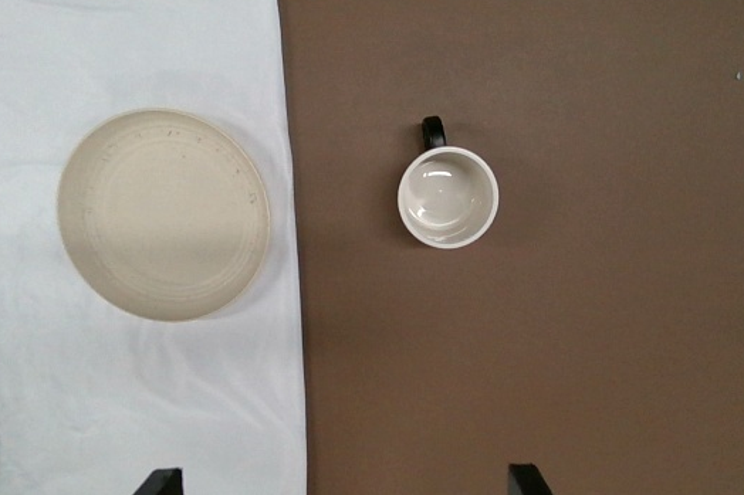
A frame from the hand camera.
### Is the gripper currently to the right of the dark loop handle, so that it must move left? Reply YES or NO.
NO

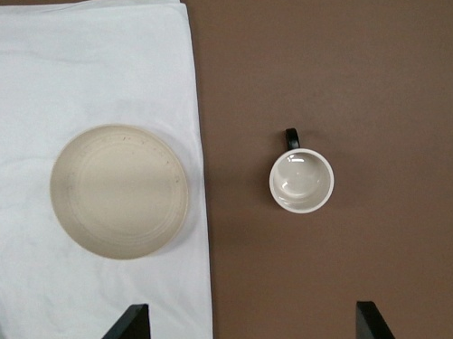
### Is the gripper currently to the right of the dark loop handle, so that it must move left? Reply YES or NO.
NO

